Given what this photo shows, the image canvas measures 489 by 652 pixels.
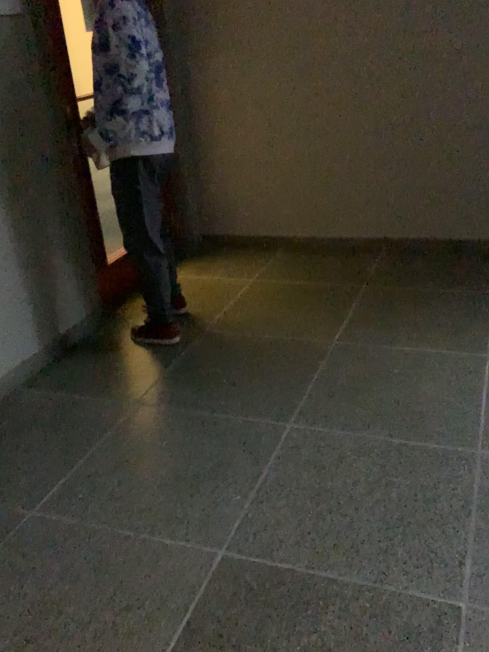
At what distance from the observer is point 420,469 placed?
2191mm

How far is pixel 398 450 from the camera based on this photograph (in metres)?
2.30

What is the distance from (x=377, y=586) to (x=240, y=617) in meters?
0.37

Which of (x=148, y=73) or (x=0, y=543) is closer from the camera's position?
(x=0, y=543)

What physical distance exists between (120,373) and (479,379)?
1.55 m

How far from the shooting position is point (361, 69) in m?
3.89

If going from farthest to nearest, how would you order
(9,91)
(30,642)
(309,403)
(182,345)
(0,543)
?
(182,345) > (9,91) > (309,403) > (0,543) > (30,642)

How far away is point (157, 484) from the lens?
223cm

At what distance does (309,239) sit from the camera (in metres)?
4.45

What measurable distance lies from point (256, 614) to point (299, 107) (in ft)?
10.5

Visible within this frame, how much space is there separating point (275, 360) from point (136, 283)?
1.21 metres

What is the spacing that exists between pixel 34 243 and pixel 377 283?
1.87 meters

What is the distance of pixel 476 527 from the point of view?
192 centimetres

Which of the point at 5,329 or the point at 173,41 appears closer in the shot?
the point at 5,329

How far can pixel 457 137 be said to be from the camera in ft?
12.7

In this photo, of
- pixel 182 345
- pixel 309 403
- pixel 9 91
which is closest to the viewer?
pixel 309 403

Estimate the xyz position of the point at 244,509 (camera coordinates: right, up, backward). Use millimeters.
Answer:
(-1, -578, -2078)

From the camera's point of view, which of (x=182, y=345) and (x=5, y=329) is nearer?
(x=5, y=329)

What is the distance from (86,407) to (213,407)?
0.54 metres

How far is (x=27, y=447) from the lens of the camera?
2.50 metres

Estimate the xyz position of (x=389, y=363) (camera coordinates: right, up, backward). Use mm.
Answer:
(631, -164, -2873)

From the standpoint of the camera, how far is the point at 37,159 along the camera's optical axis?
3046 millimetres

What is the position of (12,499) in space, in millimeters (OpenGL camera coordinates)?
(-780, -584, -2213)
